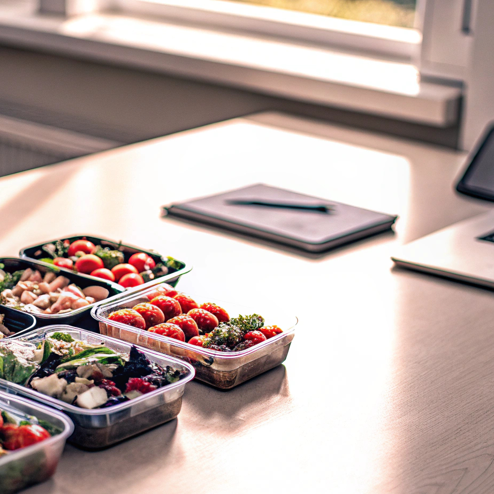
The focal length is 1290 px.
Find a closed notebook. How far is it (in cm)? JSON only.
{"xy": [285, 217], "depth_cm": 160.1}
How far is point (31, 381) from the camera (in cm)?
107.7
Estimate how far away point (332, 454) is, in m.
1.060
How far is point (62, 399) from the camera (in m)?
1.056
